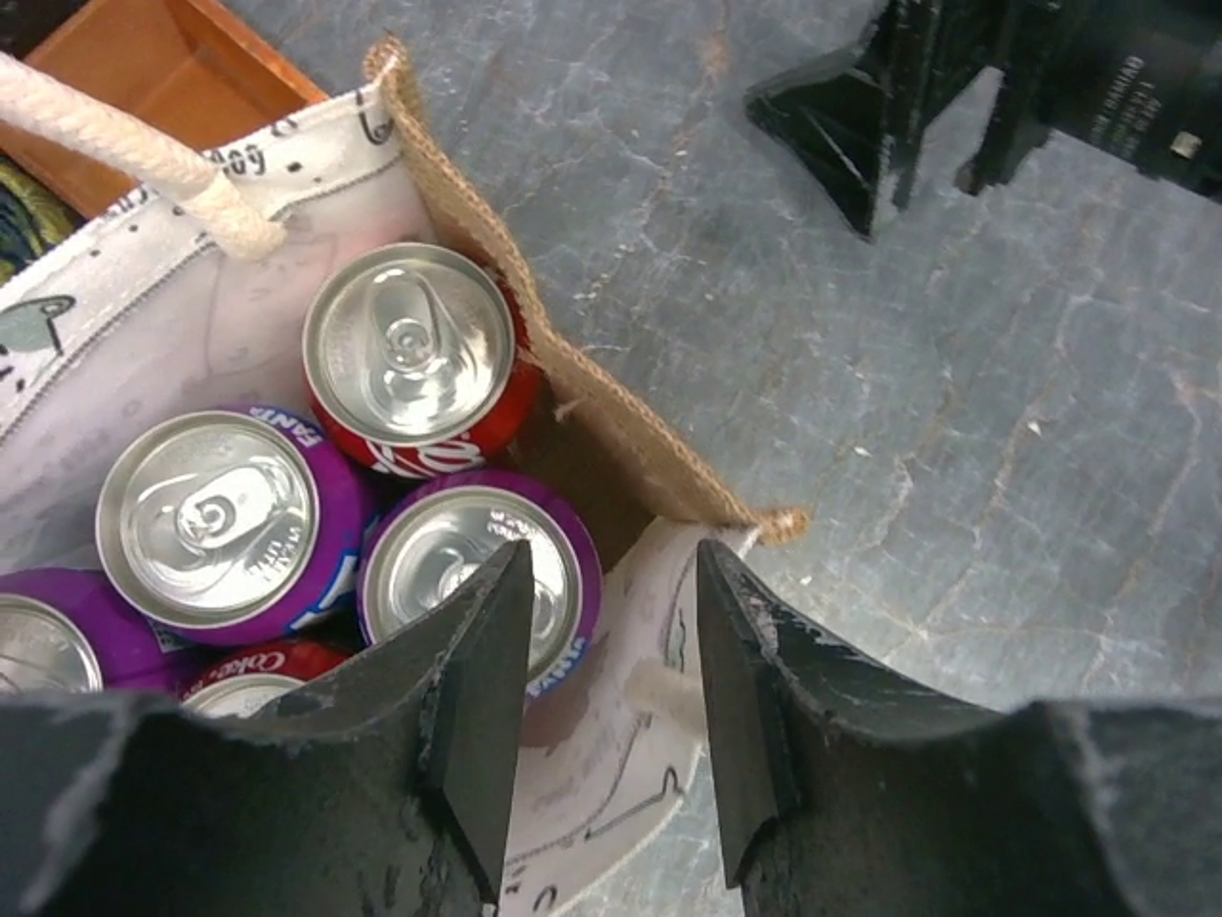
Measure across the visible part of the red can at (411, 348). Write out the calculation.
True span ≈ 6.1 cm
Endpoints: (375, 250), (456, 470)
Apparent span = √((456 - 375)² + (470 - 250)²) = 234 px
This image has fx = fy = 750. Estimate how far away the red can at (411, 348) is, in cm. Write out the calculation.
Depth = focal length × true span / apparent span = 750 × 6.1 / 234 = 19.6 cm
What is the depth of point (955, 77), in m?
0.21
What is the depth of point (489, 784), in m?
0.10
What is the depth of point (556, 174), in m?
0.32
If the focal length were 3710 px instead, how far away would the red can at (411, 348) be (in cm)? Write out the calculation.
Depth = focal length × true span / apparent span = 3710 × 6.1 / 234 = 96.7 cm
